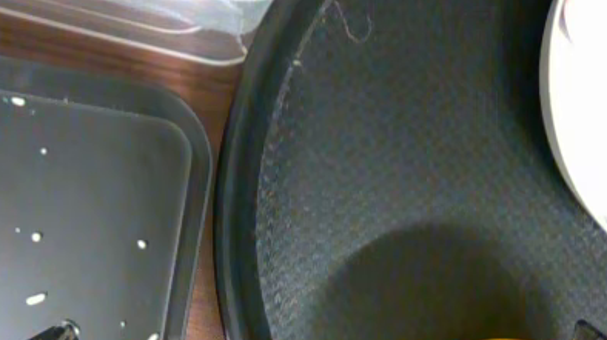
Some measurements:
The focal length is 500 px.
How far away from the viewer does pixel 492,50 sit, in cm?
21.5 cm
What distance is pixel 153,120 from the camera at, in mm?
197 mm
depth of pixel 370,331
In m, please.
0.213 m
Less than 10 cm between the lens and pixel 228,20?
nope
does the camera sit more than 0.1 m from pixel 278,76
yep
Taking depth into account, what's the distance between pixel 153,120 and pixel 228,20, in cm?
4.9 cm
